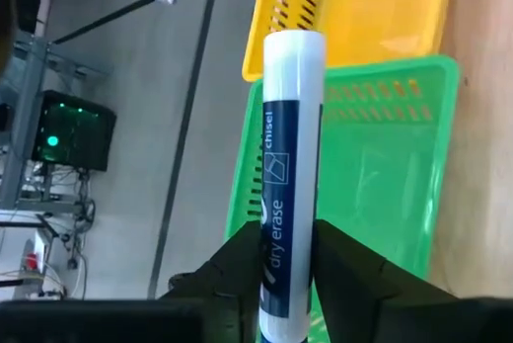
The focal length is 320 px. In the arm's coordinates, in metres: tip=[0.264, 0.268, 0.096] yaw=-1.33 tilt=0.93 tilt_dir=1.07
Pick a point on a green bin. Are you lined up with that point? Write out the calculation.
Green bin: at (375, 169)
Where the gripper would land if lowered vertically: (402, 242)
Offset right in the image ≈ -0.012 m
Offset up in the image ≈ 0.044 m
Image right, in the arm's axes = (cos(yaw), sin(yaw)) = (cos(-1.33), sin(-1.33)) = (0.238, -0.971)
Image up, in the arm's axes = (-sin(yaw), cos(yaw)) = (0.971, 0.238)
Move = offset right × image right + offset up × image up = -0.012 × (0.238, -0.971) + 0.044 × (0.971, 0.238) = (0.040, 0.022) m
Target = tip + move = (0.264, 0.268) + (0.040, 0.022) = (0.304, 0.290) m
Distance to move = √(0.040² + 0.022²) = 0.046 m
Lined up (within 0.02 m)? 0.046 ≥ 0.02, so no
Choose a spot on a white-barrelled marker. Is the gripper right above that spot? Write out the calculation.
White-barrelled marker: at (286, 178)
Where the gripper would land if lowered vertically: (402, 242)
Offset right in the image ≈ 0.018 m (measured parallel to the ground, though from here the point appears left of the landing spot)
Offset up in the image ≈ 0.013 m
Image right, in the arm's axes = (cos(yaw), sin(yaw)) = (cos(-1.33), sin(-1.33)) = (0.238, -0.971)
Image up, in the arm's axes = (-sin(yaw), cos(yaw)) = (0.971, 0.238)
Move = offset right × image right + offset up × image up = 0.018 × (0.238, -0.971) + 0.013 × (0.971, 0.238) = (0.017, -0.014) m
Target = tip + move = (0.264, 0.268) + (0.017, -0.014) = (0.281, 0.254) m
Distance to move = √(0.017² + (-0.014)²) = 0.022 m
Lined up (within 0.02 m)? 0.022 ≥ 0.02, so no
